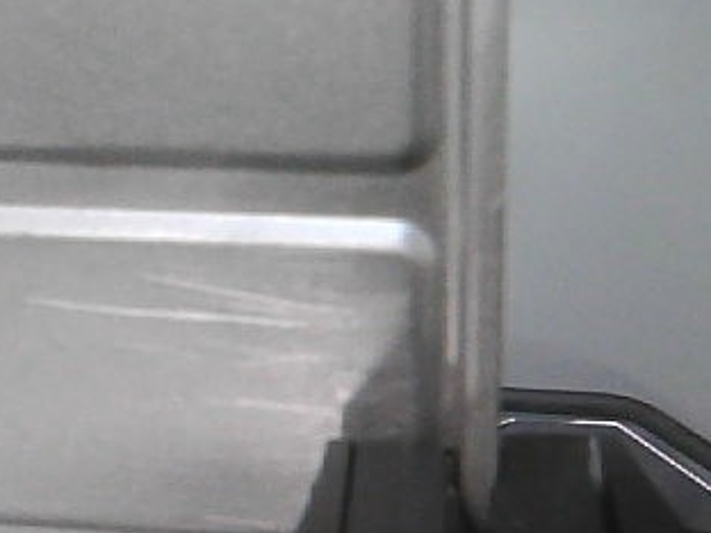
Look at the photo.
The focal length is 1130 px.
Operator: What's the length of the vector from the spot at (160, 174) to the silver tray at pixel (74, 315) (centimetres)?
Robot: ~2.1 centimetres.
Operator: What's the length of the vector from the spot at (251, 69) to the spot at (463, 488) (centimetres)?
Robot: ~5.5 centimetres.
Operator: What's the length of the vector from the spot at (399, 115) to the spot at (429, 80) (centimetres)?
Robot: ~0.7 centimetres.
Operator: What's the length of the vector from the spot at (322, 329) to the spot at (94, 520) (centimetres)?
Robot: ~4.0 centimetres.
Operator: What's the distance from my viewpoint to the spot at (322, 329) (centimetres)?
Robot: ~13.8 centimetres.
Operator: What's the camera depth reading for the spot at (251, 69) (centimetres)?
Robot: ~13.2 centimetres.
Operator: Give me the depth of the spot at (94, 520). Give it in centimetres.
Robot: ~14.9 centimetres.
